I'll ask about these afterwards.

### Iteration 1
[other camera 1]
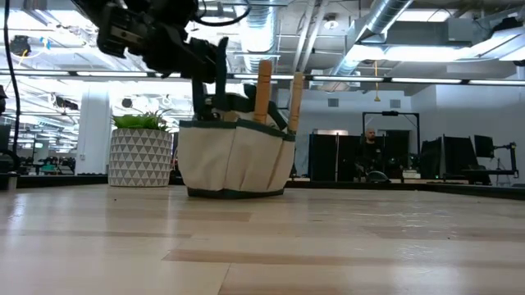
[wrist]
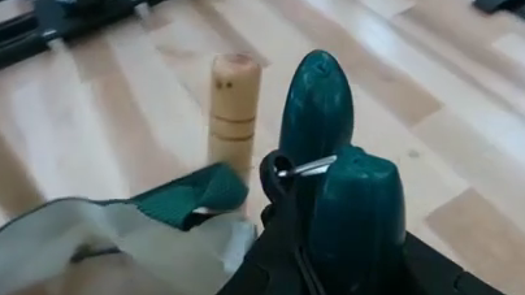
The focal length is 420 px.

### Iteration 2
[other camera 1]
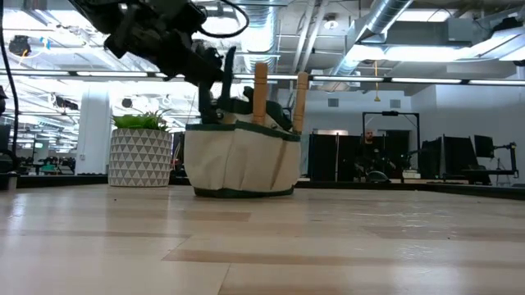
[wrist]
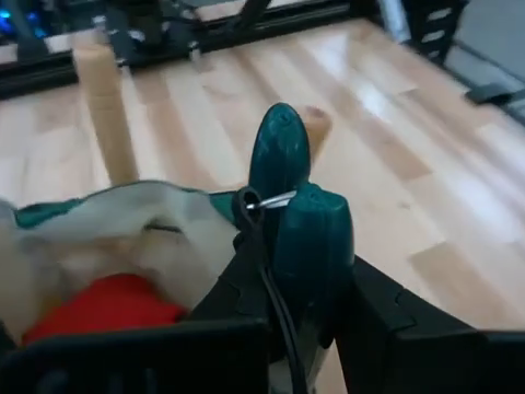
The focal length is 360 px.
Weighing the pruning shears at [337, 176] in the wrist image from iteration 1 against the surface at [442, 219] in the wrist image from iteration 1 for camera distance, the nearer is the pruning shears at [337, 176] in the wrist image from iteration 1.
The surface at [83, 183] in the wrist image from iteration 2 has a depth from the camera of 38.8 cm.

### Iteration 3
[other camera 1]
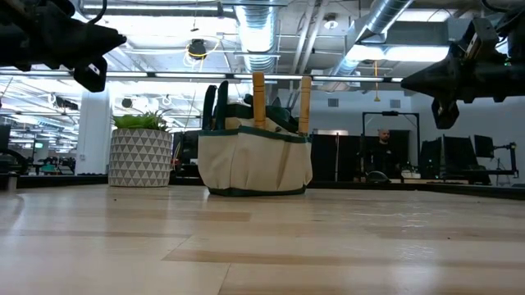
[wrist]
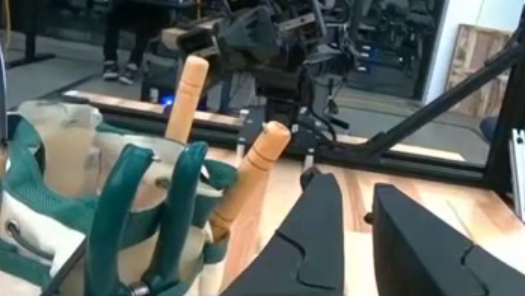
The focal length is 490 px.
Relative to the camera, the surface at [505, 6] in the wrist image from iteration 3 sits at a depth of 432.8 cm.
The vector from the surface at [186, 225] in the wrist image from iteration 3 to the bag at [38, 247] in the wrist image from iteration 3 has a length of 7.2 cm.
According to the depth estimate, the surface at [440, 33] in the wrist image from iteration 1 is 40.8 cm from the camera.
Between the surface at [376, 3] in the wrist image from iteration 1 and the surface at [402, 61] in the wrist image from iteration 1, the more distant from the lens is the surface at [376, 3] in the wrist image from iteration 1.
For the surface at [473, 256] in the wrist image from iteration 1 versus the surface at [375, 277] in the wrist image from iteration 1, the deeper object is the surface at [473, 256] in the wrist image from iteration 1.
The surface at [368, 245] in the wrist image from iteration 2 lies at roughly 30.6 cm from the camera.
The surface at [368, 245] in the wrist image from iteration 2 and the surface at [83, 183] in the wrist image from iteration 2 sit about 30.2 cm from each other.
